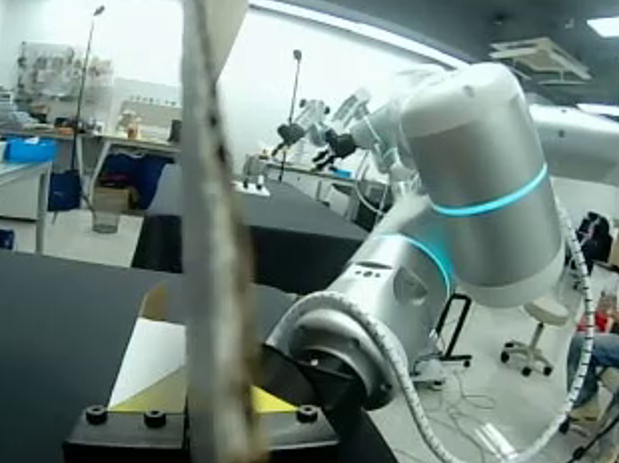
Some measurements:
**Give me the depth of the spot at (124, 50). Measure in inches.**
~156.7in

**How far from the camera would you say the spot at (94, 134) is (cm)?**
~369.1cm

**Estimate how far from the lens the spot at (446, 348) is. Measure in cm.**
~227.7cm

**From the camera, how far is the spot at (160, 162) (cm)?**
~397.2cm

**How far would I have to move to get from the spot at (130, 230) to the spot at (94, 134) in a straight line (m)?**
~1.144m

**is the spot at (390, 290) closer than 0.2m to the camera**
no

